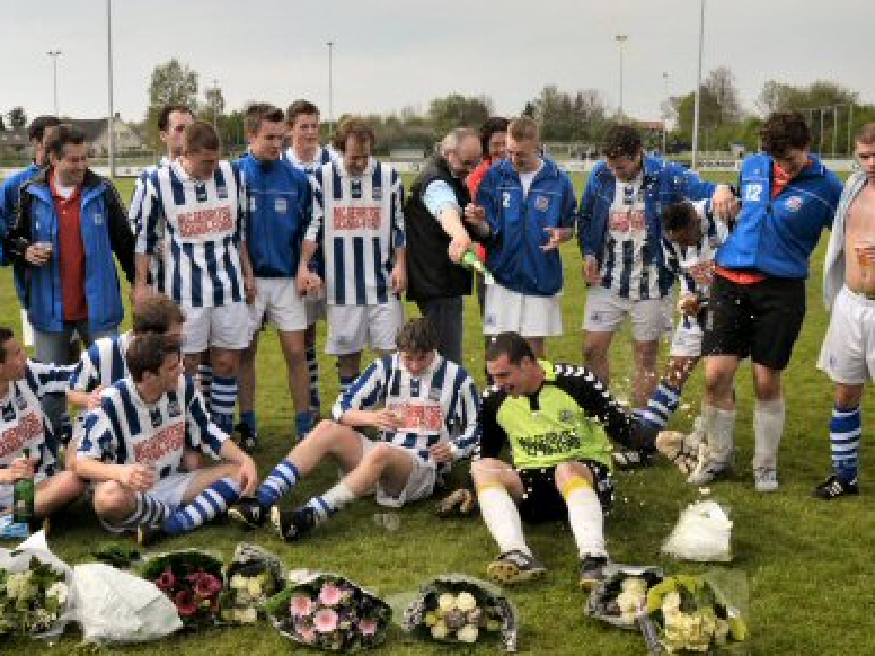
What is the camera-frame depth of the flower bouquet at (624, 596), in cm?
440.2
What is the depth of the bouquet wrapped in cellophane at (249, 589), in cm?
450.4
